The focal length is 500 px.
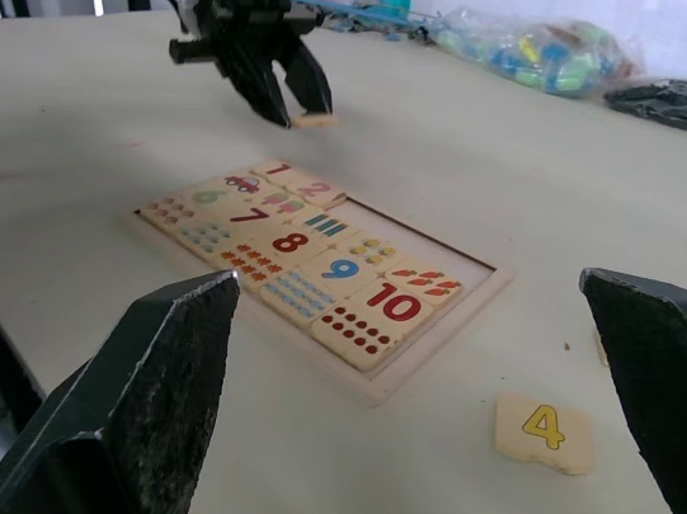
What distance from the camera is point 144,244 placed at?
0.279 meters

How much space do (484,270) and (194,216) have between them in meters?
0.172

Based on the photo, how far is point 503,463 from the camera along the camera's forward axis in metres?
0.178

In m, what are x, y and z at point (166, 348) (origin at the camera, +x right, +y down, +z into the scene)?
(-0.025, 0.013, 0.071)

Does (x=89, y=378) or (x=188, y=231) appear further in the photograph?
(x=188, y=231)

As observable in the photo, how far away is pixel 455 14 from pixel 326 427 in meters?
0.750

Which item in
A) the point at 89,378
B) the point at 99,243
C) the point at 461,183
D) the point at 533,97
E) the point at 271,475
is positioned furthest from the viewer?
the point at 533,97

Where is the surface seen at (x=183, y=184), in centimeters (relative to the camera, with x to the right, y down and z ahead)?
(-10.7, -4.9, 34.0)

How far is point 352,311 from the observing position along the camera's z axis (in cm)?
23.6

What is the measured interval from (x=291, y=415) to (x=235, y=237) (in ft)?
0.401

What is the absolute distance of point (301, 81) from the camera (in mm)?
329

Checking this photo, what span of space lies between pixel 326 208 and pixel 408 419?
16.0 centimetres

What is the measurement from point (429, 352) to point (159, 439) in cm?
16.9

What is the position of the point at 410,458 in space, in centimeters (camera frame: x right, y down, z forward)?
(2.4, 7.3, 17.8)

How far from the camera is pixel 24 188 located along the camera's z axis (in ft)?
1.050

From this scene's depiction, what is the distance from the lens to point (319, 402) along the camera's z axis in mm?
197

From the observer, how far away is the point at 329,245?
28.2 cm

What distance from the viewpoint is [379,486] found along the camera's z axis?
6.65 inches

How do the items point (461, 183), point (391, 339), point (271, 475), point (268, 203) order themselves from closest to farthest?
point (271, 475), point (391, 339), point (268, 203), point (461, 183)

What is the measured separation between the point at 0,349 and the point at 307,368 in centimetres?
13.5

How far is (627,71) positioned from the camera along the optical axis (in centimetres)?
59.9

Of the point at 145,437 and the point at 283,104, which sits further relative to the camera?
the point at 283,104

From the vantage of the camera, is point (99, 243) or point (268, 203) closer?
point (99, 243)
